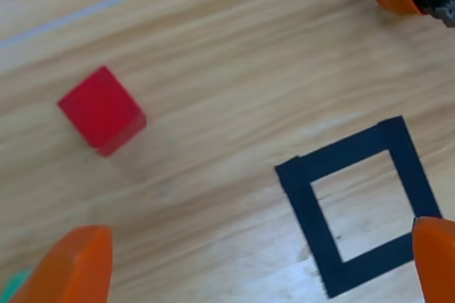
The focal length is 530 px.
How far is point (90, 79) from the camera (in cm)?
33.1
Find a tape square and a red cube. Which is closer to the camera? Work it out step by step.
Tape square: at (360, 204), depth: about 38.2 cm
Red cube: at (100, 110), depth: about 33.0 cm
Depths: 33.0 < 38.2
Answer: red cube
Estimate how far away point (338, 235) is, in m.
0.380
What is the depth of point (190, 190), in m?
0.374
